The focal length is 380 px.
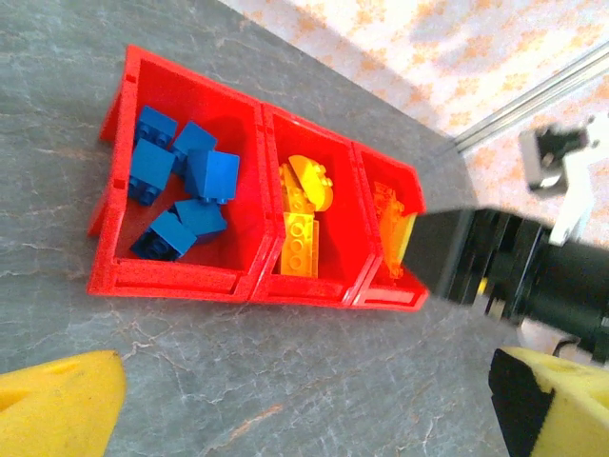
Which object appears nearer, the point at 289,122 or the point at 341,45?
the point at 289,122

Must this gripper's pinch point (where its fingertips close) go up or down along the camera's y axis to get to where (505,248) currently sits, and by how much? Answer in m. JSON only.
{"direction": "up", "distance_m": 0.024}

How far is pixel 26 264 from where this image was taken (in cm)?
25.1

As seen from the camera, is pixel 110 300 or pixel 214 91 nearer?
pixel 110 300

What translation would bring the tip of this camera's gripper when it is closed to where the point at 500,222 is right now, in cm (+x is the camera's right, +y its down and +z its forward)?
(11.5, -3.9, 12.2)

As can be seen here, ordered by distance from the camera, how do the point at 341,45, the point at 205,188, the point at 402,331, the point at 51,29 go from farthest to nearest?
1. the point at 341,45
2. the point at 402,331
3. the point at 51,29
4. the point at 205,188

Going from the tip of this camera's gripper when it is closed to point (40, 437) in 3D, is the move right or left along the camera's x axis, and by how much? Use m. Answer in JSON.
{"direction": "left", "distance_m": 0.050}

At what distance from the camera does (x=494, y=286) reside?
8.53 inches

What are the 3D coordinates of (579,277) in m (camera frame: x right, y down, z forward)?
(0.155, 0.027, 0.205)

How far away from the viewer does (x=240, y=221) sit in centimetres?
32.2

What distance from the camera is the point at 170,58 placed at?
0.410m

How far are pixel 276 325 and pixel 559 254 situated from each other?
9.33 inches

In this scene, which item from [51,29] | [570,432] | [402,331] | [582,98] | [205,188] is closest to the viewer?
[570,432]

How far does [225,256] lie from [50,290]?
13.1cm

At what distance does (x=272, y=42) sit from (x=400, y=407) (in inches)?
20.30

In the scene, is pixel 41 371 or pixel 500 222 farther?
pixel 500 222

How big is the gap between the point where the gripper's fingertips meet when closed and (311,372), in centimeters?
28.7

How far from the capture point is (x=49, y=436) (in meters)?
0.071

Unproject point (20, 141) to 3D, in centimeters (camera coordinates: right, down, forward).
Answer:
(-21.1, -6.6, 28.0)

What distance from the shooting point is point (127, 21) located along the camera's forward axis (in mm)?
393

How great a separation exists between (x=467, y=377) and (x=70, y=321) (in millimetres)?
495

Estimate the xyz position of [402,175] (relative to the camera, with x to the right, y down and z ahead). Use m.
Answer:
(0.133, -0.069, 0.483)

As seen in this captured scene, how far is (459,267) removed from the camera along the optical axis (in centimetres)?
22.9

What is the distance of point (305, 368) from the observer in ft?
1.177

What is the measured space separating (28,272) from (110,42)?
0.803 ft

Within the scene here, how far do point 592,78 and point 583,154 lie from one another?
672 millimetres

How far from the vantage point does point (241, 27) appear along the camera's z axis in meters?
0.516
